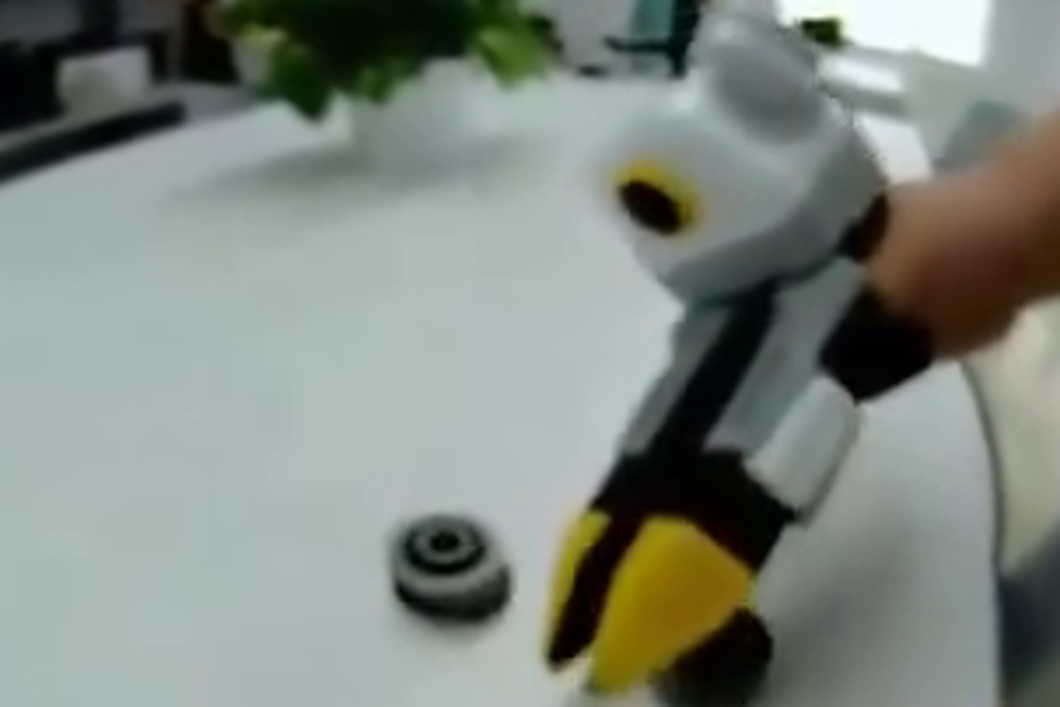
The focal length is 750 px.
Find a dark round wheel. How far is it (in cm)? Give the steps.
Pixel: (453, 572)
Opposite edges: (393, 568), (505, 568)
Apparent size = 505 - 393 = 112 px
True size ≈ 3.8 cm
Distance from the camera = focal length × true size / apparent size = 750 × 3.8 / 112 = 25.4 cm
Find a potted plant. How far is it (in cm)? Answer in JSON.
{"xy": [383, 26], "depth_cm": 68.2}
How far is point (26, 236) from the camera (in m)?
0.62
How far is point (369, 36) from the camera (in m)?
0.69
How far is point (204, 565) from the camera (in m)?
0.26
